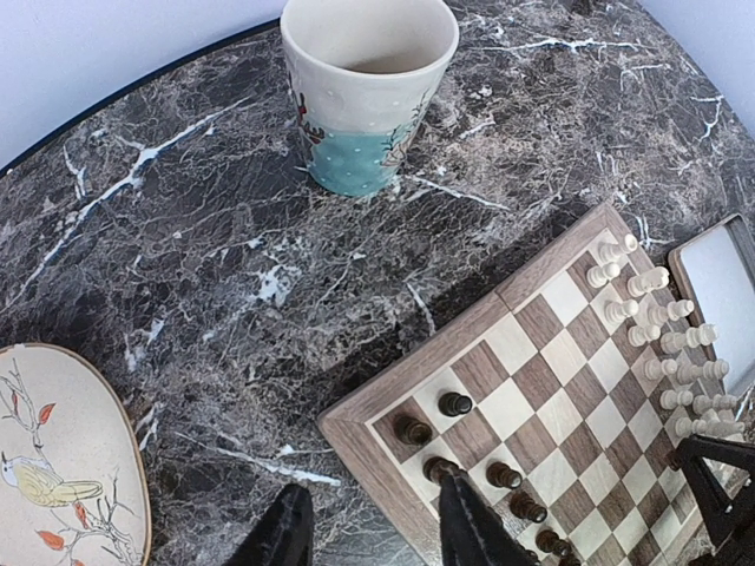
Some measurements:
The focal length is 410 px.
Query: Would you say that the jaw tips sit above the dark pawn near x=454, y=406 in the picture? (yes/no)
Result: No.
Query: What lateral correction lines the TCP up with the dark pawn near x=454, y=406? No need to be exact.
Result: 2 inches right.
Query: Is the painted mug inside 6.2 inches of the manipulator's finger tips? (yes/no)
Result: No.
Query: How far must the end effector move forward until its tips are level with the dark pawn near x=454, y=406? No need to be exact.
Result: About 4 inches.
